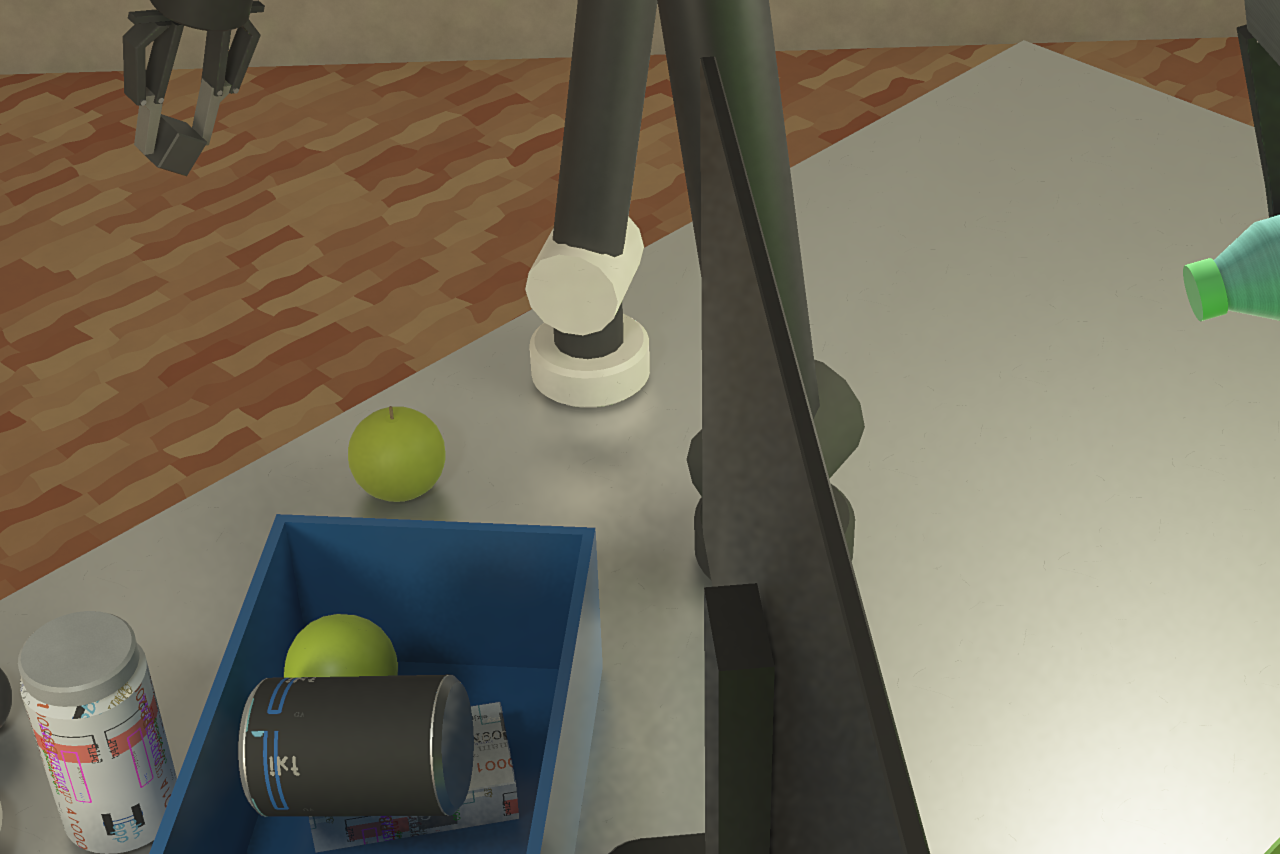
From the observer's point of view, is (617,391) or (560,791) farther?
(617,391)

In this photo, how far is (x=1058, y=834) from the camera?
3.663ft

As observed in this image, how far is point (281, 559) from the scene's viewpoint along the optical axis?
116.8 centimetres

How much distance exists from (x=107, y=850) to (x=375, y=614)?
21.8cm

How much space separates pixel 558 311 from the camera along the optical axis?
4.630ft

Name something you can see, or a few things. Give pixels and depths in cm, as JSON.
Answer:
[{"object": "block", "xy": [176, 146], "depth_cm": 144.0}]

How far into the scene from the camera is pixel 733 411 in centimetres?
94.3

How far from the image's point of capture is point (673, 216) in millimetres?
3004

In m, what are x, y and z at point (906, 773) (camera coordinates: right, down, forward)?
(0.083, 0.108, 0.588)

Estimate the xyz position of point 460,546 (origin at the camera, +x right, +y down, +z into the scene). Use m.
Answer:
(-0.111, 0.074, 1.172)

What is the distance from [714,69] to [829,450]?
1.140 feet

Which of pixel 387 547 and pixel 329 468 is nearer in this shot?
pixel 387 547

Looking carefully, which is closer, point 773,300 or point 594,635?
point 773,300

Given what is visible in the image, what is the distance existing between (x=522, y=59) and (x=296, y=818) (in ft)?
8.137

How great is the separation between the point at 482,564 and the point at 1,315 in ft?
6.152

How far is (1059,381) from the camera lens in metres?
1.468

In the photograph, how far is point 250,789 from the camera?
3.255ft

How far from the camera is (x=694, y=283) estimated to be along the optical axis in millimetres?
1589
